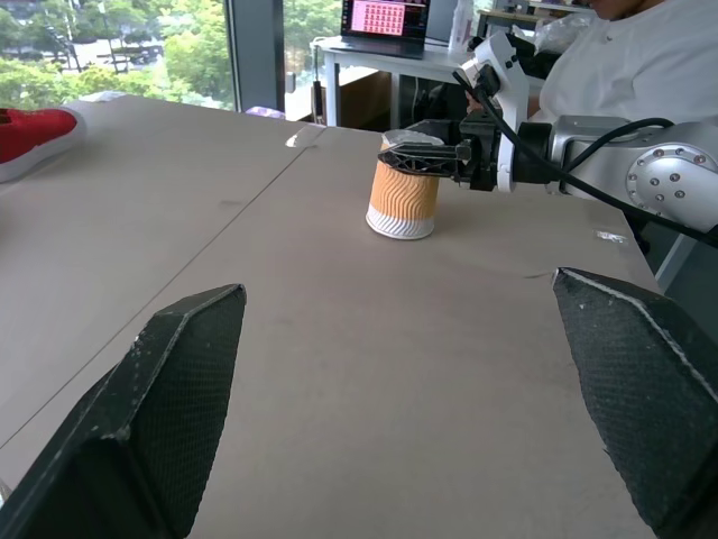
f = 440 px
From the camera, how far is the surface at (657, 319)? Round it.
Estimated at 7 cm.

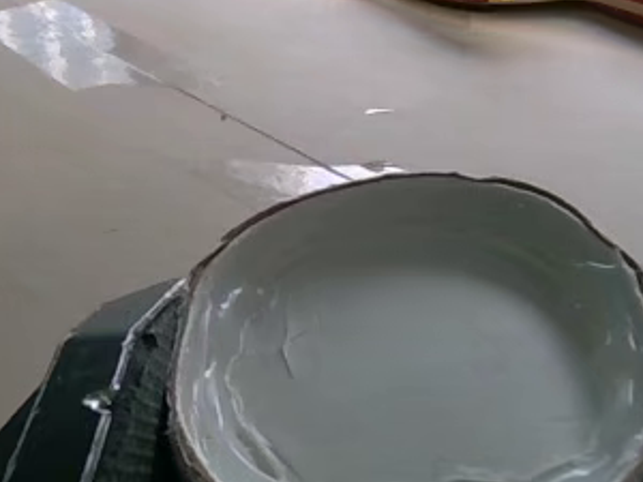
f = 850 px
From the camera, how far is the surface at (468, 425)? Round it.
Estimated at 8 cm.

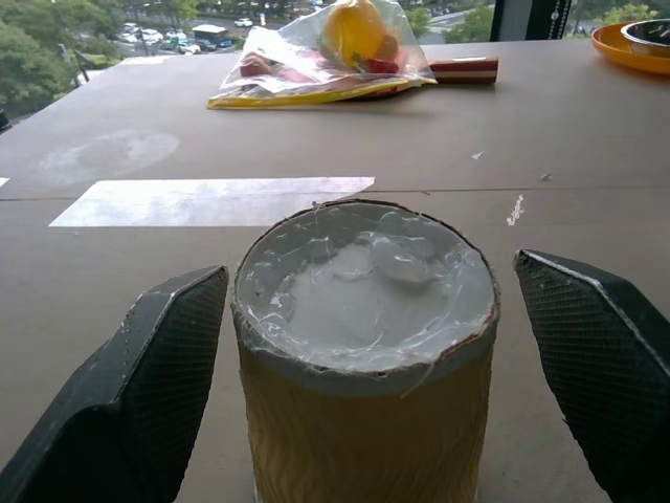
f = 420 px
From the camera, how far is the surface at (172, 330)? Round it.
Estimated at 7 cm.

